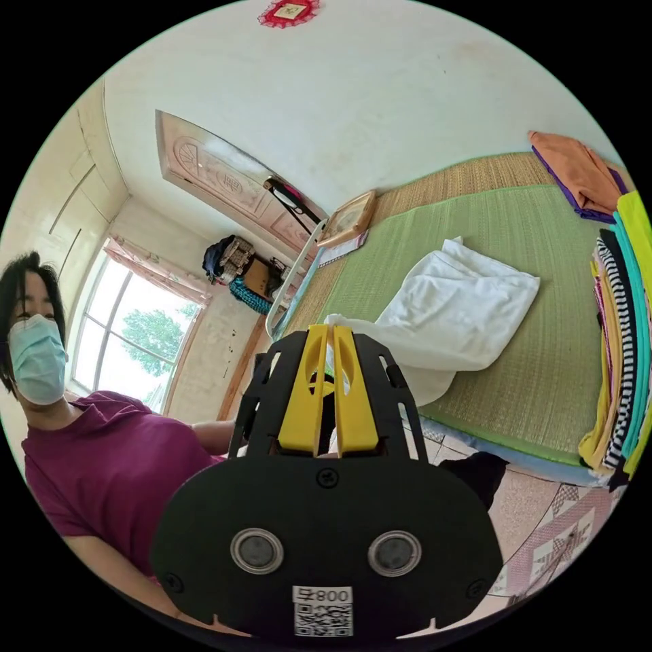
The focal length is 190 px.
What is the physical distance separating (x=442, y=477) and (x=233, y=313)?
316.9 centimetres

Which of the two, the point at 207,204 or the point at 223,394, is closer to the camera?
the point at 207,204

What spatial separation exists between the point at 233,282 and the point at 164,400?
2.265 meters

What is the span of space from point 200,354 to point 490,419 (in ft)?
10.802

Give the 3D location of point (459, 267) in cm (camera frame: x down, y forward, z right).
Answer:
(-16.0, 40.4, 33.0)

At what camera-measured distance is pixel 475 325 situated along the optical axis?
0.324m

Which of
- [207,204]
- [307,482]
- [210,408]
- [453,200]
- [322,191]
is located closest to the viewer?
[307,482]

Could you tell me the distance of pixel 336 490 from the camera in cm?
4.1

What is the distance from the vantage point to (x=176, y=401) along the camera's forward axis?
2405 mm

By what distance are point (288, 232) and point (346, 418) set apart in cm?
196.9

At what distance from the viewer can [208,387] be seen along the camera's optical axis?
8.861 feet

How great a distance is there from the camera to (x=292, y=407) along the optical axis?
7.0 cm

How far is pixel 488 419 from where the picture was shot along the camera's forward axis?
0.774ft

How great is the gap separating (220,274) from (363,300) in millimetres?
1933

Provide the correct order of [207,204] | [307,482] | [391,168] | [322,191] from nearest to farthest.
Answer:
1. [307,482]
2. [391,168]
3. [322,191]
4. [207,204]

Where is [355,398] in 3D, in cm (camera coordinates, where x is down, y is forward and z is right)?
(2.7, 7.4, 1.1)

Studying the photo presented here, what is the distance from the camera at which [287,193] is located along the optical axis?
42.56 inches

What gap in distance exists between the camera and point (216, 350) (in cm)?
273.3

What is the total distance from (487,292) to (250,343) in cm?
317.2

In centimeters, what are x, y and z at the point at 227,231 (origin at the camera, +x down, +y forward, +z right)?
(-120.3, 195.8, -122.7)

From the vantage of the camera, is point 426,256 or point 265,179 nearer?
point 426,256

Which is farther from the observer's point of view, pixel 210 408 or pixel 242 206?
pixel 210 408

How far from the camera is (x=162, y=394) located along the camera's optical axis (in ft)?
7.692
